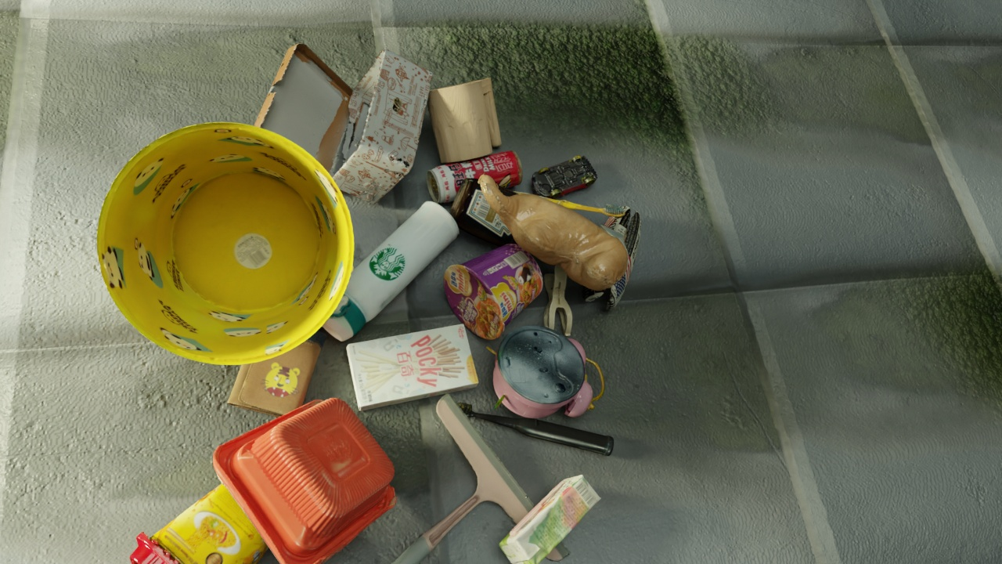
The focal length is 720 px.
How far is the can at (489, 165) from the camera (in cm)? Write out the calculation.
Opposite edges: (428, 188), (520, 163)
True size across the view ≈ 14.0 cm
Size in the image = sqrt((520 - 428)^2 + (188 - 163)^2) = 95 px
Distance = focal length * true size / size in the image = 720 * 14.0 / 95 = 106.1 cm
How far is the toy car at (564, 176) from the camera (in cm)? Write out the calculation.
Opposite edges: (531, 189), (593, 167)
True size across the view ≈ 10.0 cm
Size in the image = sqrt((593 - 531)^2 + (189 - 167)^2) = 66 px
Distance = focal length * true size / size in the image = 720 * 10.0 / 66 = 109.1 cm
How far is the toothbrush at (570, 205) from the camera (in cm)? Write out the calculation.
Opposite edges: (514, 194), (627, 210)
True size across the view ≈ 16.6 cm
Size in the image = sqrt((627 - 514)^2 + (210 - 194)^2) = 114 px
Distance = focal length * true size / size in the image = 720 * 16.6 / 114 = 104.8 cm
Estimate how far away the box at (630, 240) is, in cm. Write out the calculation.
Opposite edges: (633, 209), (604, 309)
True size across the view ≈ 15.0 cm
Size in the image = sqrt((633 - 604)^2 + (309 - 209)^2) = 104 px
Distance = focal length * true size / size in the image = 720 * 15.0 / 104 = 103.8 cm
